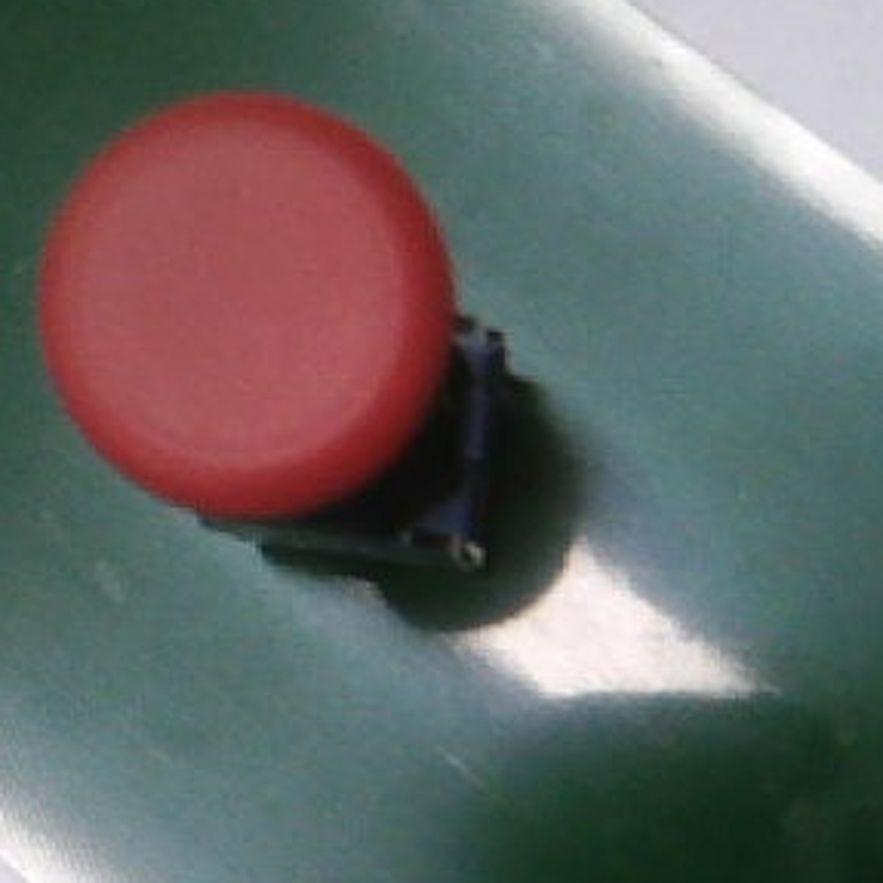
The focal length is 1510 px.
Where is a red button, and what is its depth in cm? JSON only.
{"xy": [247, 293], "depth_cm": 11.0}
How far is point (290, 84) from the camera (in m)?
0.214
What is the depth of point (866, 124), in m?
0.273
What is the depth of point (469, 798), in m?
0.205
